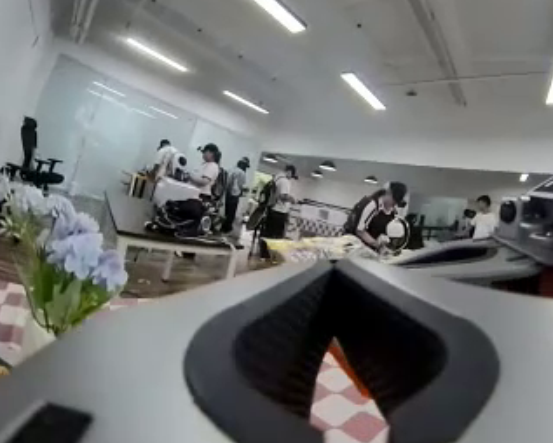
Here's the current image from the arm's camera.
- Depth estimate for the point at column 293, row 124, please. I need it in feet.
- 17.3 feet.
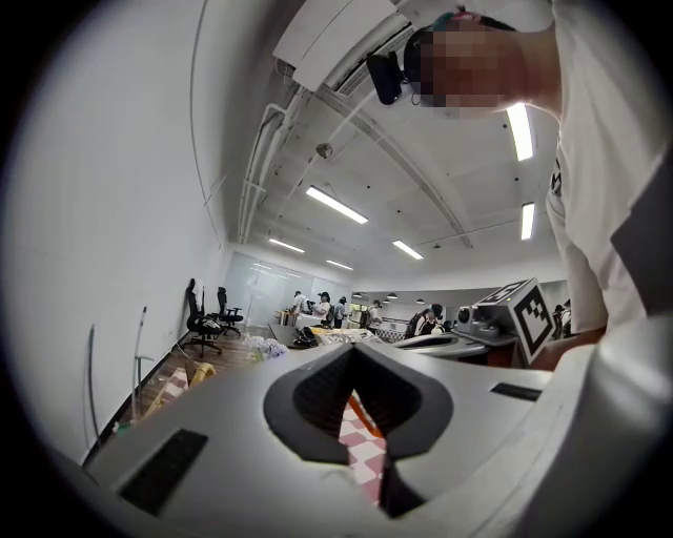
- Depth estimate for the point at column 331, row 225, please. I need it in feet.
- 15.2 feet.
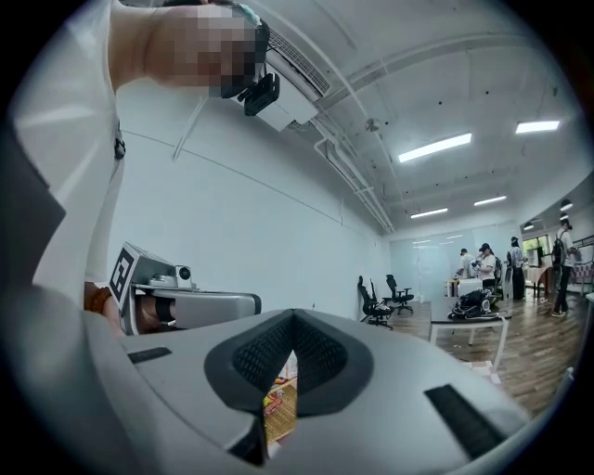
- Depth estimate for the point at column 188, row 203, please. I need it in feet.
- 2.9 feet.
